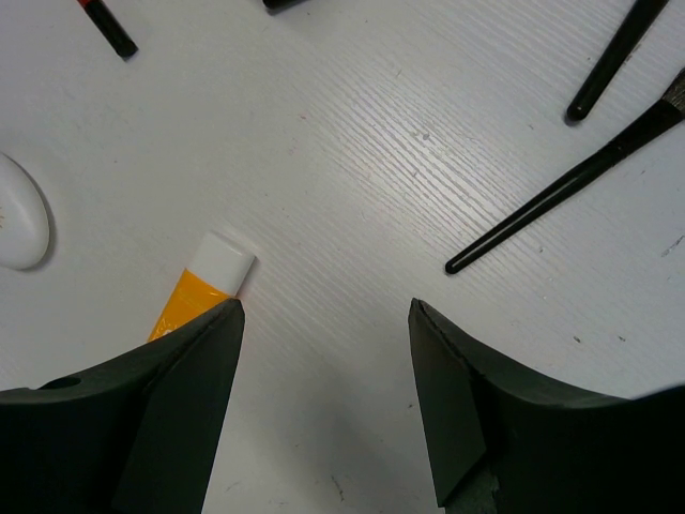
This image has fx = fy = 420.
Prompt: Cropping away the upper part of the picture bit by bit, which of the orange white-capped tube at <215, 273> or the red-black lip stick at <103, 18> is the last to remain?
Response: the orange white-capped tube

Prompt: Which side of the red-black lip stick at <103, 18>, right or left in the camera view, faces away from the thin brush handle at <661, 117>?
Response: left

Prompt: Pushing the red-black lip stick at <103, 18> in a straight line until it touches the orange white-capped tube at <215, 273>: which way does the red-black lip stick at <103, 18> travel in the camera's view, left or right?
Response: right

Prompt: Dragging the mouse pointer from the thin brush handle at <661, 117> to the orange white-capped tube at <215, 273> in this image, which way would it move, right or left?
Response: left

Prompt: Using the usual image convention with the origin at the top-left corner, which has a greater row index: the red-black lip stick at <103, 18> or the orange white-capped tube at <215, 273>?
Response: the orange white-capped tube

